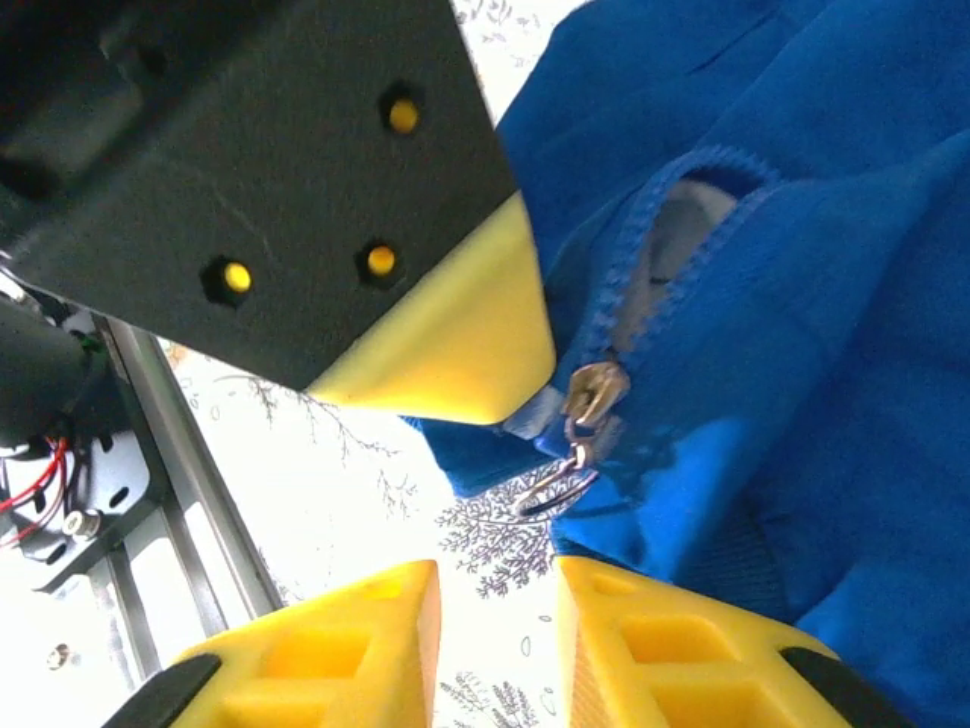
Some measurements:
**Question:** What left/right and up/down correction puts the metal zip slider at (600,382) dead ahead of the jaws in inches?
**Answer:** Right by 0.7 inches, up by 1.1 inches.

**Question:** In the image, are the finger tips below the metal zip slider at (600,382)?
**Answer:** Yes.

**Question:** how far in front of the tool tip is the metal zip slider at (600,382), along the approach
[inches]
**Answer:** 0.6 inches.

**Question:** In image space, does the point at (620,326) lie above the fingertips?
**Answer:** Yes.

